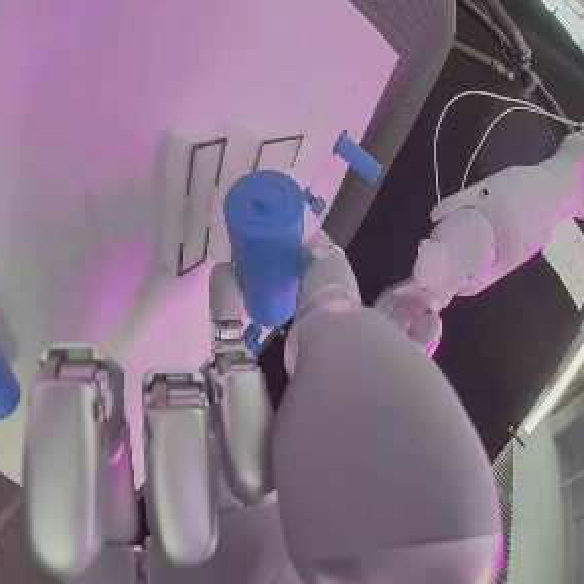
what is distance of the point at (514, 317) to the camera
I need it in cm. 89.2 centimetres
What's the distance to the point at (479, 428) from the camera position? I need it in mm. 969 millimetres
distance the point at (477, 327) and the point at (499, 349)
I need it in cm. 13.0 centimetres
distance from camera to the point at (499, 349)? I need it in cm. 92.2 centimetres
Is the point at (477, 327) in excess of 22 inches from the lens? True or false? true
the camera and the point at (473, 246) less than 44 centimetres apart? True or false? true
